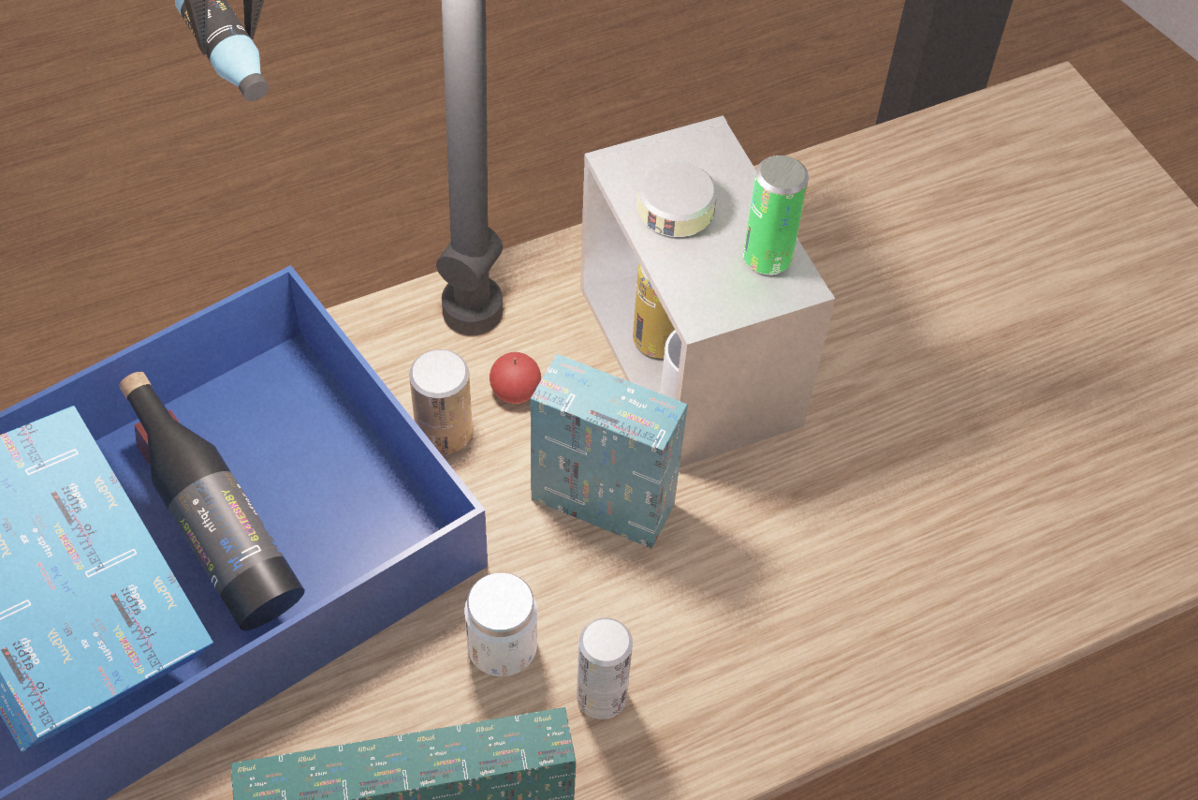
**The bottle @ [213, 514] is how far from the camera? No need to be exact.**
5 ft

**What's the z-distance of the jar @ [501, 624] from the camera? No need to be exact.**
5 ft

**In this picture, how far from the camera is the box @ [606, 450]? No need to be exact.**
6 ft

**Give the depth of the spot at [244, 675] relative to the camera. No need to be exact.**
5 ft

